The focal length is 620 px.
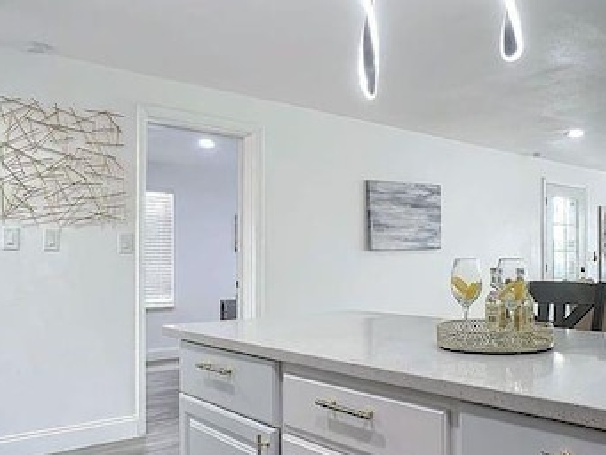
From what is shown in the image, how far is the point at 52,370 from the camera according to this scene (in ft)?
12.0

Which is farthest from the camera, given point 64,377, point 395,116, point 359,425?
point 395,116

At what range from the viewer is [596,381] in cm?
107

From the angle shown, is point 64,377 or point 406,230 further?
point 406,230

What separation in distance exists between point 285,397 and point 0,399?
8.28 feet

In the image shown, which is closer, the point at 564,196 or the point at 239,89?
the point at 239,89

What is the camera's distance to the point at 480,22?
293 centimetres

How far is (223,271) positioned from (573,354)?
646cm

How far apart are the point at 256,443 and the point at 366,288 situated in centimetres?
356

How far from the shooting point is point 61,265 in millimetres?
3728

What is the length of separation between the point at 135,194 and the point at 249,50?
3.82 ft

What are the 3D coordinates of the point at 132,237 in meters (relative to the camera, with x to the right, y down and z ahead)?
(-1.02, 0.07, 3.96)

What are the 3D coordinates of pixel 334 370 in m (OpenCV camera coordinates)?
(0.08, 0.33, 1.41)

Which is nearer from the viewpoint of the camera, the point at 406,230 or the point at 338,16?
the point at 338,16

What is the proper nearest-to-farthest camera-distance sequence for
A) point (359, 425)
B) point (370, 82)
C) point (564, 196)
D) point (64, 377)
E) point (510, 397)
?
point (510, 397), point (359, 425), point (370, 82), point (64, 377), point (564, 196)

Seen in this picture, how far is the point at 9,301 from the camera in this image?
358 cm

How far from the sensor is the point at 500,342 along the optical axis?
144 centimetres

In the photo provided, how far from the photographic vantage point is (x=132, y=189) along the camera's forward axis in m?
3.96

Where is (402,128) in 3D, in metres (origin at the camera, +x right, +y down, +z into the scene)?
(0.89, -0.86, 5.38)

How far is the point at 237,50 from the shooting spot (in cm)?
349

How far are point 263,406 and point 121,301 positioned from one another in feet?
8.01

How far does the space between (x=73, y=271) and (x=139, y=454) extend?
3.65ft

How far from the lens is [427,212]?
18.2 feet
